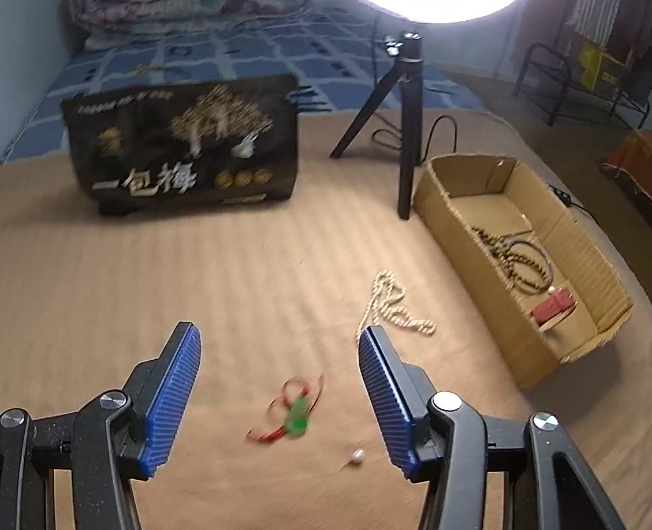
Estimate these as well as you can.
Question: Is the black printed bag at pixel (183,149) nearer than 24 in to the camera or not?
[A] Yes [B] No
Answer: A

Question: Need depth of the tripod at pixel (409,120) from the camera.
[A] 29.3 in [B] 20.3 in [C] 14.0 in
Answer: C

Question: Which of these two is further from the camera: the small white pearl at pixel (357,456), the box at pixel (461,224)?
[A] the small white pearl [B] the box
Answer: B

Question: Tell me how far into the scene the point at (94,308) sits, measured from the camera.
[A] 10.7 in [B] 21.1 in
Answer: A

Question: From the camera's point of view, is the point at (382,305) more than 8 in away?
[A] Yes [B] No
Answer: A

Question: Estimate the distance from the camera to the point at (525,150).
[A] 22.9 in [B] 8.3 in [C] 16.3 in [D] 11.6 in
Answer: A

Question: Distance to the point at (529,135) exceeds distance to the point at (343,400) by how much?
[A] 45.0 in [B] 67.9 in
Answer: A

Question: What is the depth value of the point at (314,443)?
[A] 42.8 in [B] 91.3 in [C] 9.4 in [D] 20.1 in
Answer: C

